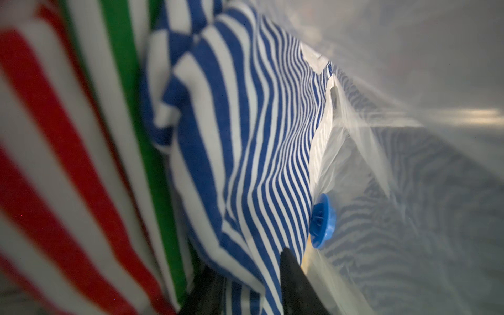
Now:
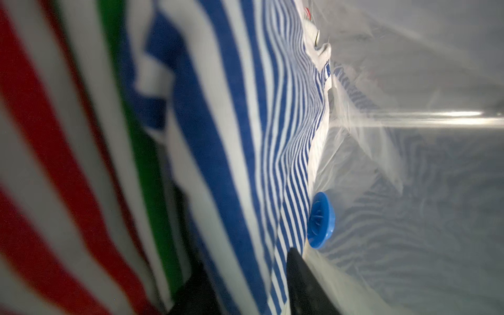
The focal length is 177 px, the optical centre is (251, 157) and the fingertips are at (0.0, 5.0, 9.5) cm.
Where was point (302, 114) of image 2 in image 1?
[290, 121]
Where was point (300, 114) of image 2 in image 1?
[289, 122]
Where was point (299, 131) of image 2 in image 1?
[290, 135]
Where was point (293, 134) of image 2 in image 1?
[281, 140]
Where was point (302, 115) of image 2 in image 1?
[290, 122]
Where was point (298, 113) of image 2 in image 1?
[286, 122]
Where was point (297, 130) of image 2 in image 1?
[286, 136]
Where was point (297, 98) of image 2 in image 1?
[284, 110]
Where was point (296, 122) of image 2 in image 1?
[284, 130]
